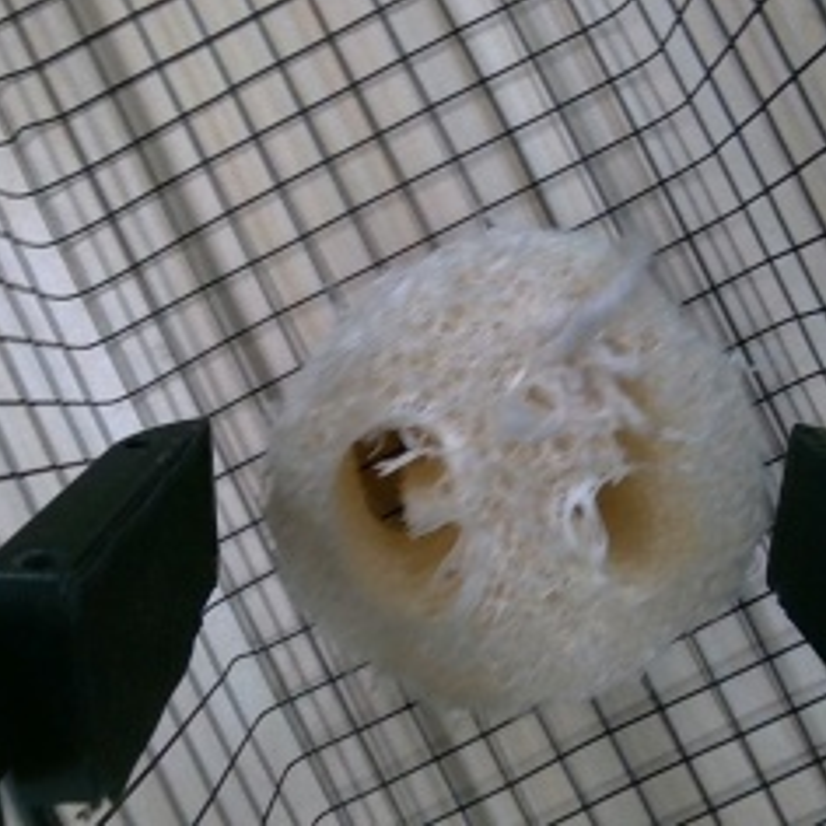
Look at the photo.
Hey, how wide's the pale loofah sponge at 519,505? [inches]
2.3
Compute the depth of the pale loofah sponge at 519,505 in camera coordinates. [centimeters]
9.2
